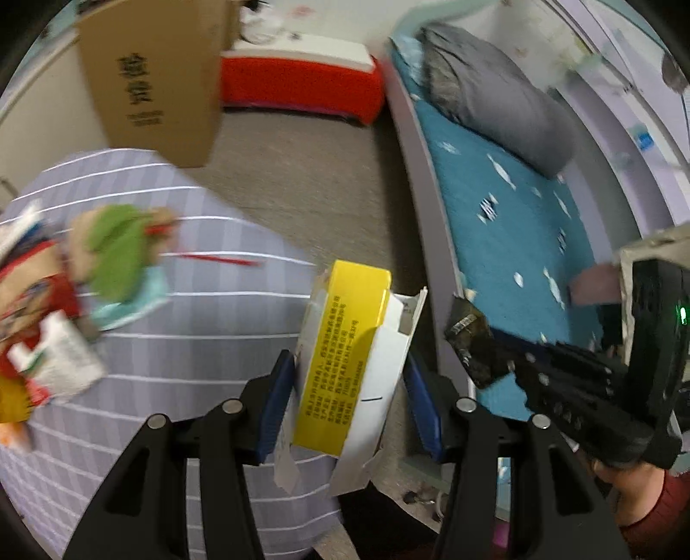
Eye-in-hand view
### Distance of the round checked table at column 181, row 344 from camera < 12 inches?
Yes.

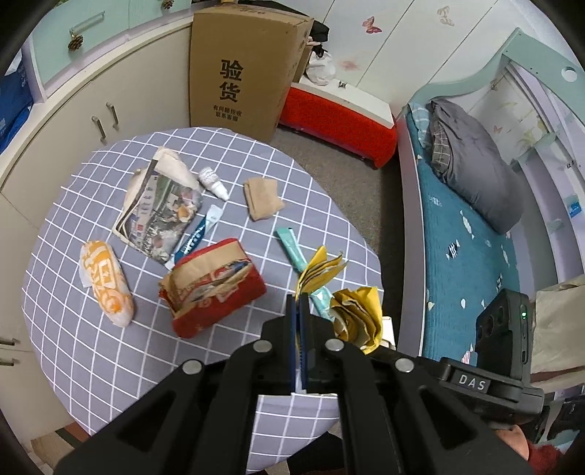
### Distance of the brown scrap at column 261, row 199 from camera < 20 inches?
Yes.

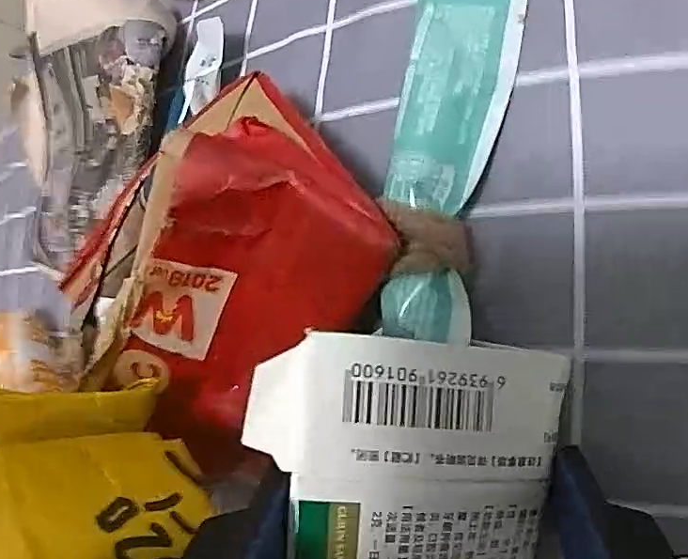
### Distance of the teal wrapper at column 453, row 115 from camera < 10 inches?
Yes.

